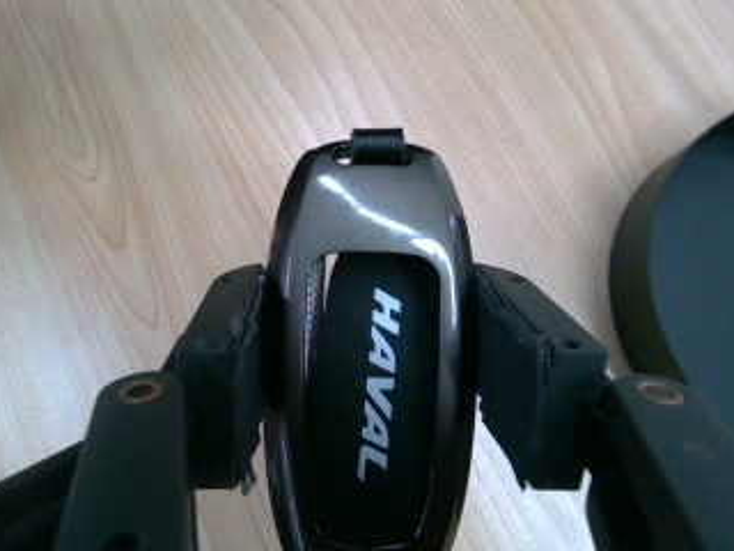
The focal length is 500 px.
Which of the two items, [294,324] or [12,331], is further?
[12,331]

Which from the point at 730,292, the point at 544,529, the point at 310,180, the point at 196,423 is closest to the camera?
the point at 196,423

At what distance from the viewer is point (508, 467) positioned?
0.644 ft

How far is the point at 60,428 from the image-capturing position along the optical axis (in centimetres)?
19.6

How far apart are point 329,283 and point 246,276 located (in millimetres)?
16

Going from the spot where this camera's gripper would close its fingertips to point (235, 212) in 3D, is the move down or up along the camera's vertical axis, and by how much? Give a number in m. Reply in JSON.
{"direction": "up", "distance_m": 0.034}

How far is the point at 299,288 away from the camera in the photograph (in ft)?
0.283

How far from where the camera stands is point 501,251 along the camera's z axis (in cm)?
21.6

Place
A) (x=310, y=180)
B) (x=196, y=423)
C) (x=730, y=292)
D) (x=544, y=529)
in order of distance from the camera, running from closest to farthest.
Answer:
(x=196, y=423) < (x=310, y=180) < (x=544, y=529) < (x=730, y=292)

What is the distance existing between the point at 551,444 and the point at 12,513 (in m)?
0.071

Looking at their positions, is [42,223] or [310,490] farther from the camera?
[42,223]

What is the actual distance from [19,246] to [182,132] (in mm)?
90

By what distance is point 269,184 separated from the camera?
220 millimetres

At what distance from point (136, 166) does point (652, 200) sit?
0.704ft

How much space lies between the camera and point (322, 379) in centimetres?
8.7

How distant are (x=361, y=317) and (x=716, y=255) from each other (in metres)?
0.193

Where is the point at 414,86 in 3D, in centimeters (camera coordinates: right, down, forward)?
(2.1, -8.7, 23.2)

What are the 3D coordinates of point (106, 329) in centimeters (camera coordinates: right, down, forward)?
(-11.2, 2.3, 20.5)

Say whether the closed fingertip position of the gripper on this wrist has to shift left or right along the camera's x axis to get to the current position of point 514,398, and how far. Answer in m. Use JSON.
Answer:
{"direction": "right", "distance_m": 0.023}

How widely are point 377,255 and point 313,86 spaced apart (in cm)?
16.9

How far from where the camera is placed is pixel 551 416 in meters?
0.072

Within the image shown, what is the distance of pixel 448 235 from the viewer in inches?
3.53

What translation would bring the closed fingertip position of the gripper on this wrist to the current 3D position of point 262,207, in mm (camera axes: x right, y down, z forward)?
(-46, -36, 105)

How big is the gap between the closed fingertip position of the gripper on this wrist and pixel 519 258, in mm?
122

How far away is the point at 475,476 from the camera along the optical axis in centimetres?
19.6

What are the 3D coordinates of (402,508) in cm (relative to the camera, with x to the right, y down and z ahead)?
(0.6, 4.1, 8.8)

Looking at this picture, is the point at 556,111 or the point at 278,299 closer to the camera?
the point at 278,299
